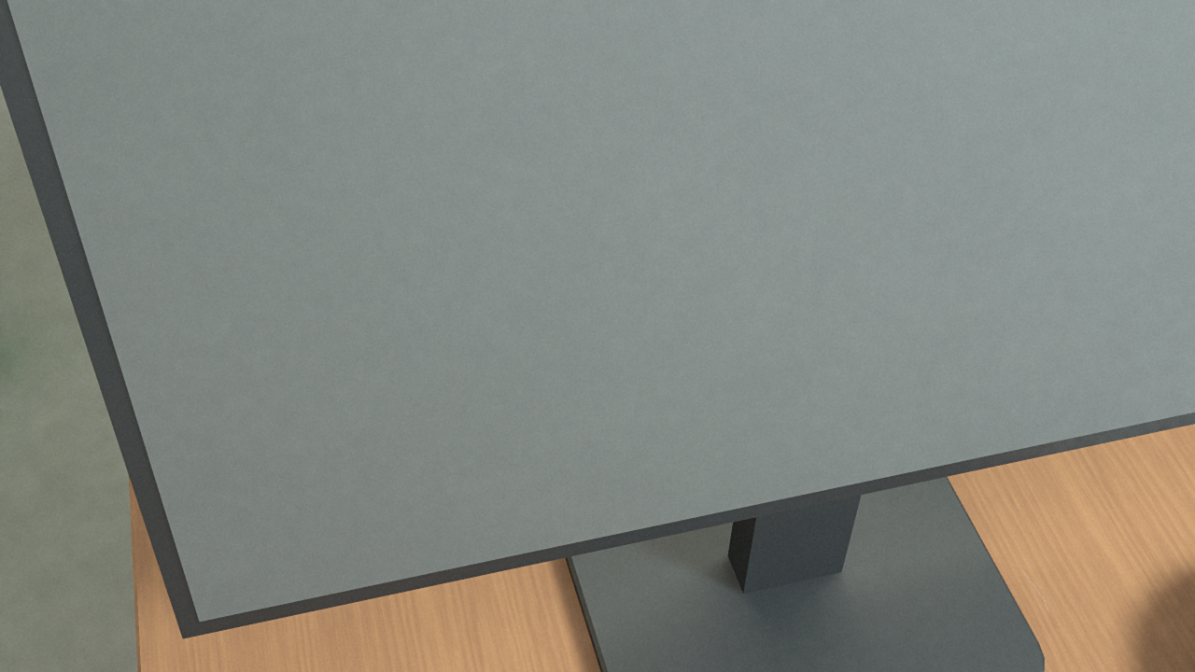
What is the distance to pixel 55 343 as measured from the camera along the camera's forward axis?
1.954 m

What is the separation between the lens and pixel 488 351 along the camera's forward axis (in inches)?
22.28

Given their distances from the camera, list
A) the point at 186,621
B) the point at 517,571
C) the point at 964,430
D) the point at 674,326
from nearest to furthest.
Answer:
the point at 674,326, the point at 186,621, the point at 964,430, the point at 517,571

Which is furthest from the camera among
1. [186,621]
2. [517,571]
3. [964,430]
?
[517,571]

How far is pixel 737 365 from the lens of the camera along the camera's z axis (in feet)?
2.010

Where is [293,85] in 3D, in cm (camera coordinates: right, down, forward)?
(-9.4, -7.8, 45.6)

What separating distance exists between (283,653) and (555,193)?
0.342 meters

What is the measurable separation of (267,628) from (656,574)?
20.3cm

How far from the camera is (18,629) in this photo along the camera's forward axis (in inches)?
65.04

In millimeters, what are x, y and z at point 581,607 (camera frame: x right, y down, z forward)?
(-8, 141, 763)

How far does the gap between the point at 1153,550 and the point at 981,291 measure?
0.267m

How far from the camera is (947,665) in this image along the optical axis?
738 millimetres

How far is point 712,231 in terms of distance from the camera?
55.2 cm

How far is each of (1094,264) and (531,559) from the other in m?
0.280

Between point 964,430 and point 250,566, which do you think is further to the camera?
point 964,430

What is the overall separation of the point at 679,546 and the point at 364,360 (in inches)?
11.28

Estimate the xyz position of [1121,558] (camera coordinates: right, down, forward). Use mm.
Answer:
(284, 121, 798)

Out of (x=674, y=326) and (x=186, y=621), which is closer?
(x=674, y=326)

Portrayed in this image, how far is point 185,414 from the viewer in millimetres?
546

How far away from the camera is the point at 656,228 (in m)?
0.543

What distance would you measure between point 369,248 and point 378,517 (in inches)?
6.02

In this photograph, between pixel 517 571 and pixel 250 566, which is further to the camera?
pixel 517 571

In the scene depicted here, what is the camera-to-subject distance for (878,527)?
79.6 centimetres
